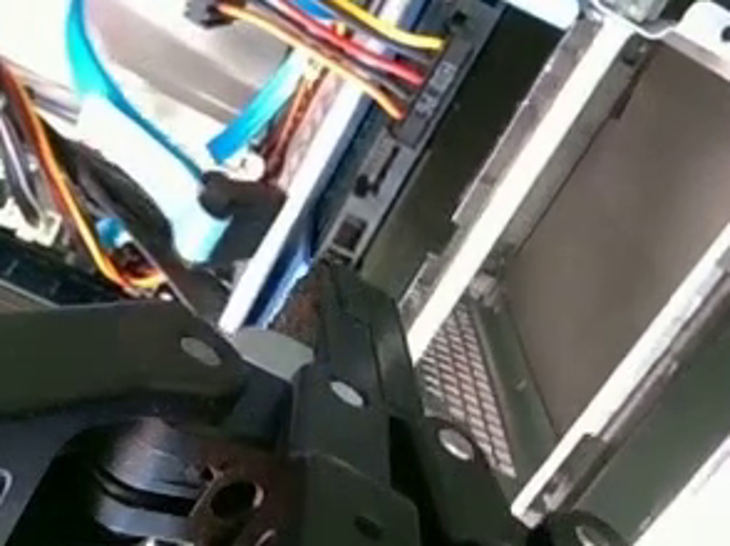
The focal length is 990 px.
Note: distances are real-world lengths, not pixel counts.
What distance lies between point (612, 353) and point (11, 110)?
0.598 ft

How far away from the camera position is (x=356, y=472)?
0.099m

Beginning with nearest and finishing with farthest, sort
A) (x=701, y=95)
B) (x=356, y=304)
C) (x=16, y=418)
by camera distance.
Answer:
(x=16, y=418)
(x=356, y=304)
(x=701, y=95)

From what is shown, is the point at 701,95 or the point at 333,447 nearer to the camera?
the point at 333,447

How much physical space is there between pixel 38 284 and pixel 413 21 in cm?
19.4

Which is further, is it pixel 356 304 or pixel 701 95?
pixel 701 95

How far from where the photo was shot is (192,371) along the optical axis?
0.110m

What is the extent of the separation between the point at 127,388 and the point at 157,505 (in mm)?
16

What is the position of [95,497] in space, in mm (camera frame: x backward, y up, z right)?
(-104, -25, -30)

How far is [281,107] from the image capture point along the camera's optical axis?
0.292m

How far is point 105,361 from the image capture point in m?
0.100

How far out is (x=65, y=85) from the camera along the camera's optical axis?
1.144 feet

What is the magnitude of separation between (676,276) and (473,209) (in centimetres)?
6.9

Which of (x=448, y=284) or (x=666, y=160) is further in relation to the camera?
(x=666, y=160)

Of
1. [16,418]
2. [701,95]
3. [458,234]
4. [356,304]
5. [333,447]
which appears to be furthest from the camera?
[701,95]

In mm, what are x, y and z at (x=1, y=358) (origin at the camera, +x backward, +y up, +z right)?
(-92, -8, -35)

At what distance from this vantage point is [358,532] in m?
0.090

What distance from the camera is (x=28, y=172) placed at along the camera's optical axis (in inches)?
11.57

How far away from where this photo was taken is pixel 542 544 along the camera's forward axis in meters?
0.116

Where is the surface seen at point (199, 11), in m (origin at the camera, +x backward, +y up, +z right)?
(-0.196, 0.051, -0.032)

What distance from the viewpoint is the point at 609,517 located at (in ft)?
0.721

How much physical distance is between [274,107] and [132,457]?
20.0 centimetres

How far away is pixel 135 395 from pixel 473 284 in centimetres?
29.1
